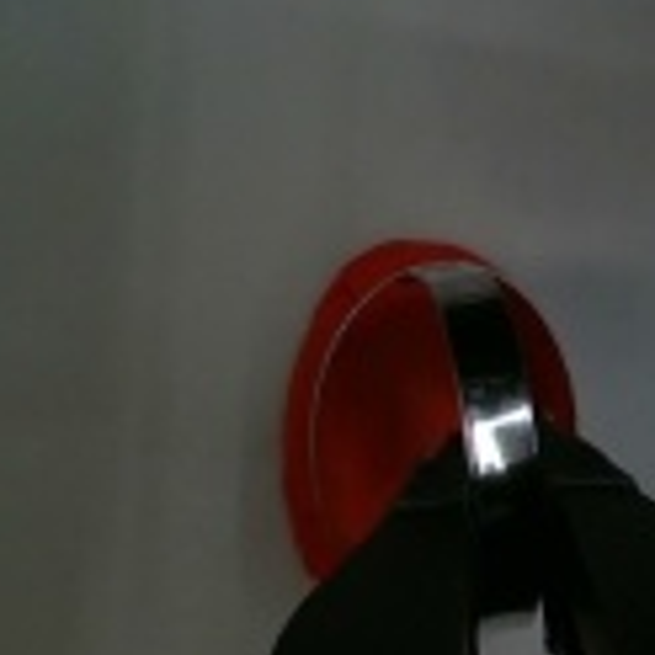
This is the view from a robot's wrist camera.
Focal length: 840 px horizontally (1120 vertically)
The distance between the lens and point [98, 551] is 22.4 centimetres.
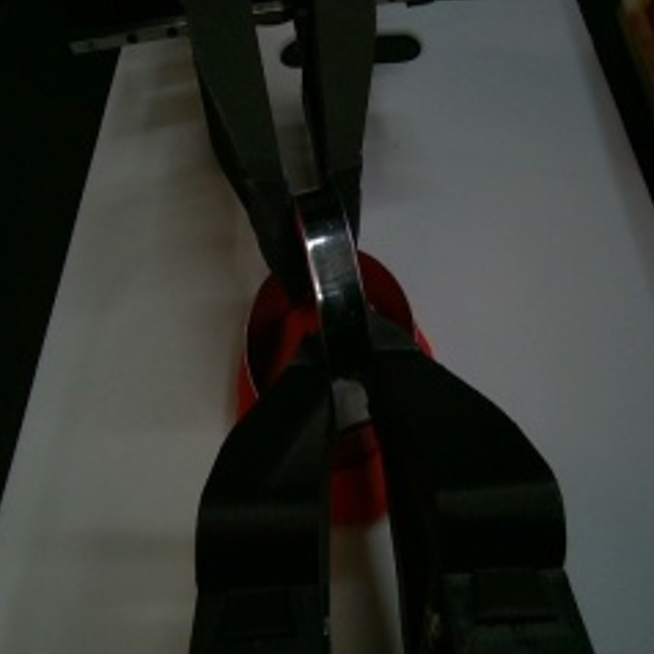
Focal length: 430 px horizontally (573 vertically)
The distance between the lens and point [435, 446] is 8.5 centimetres.
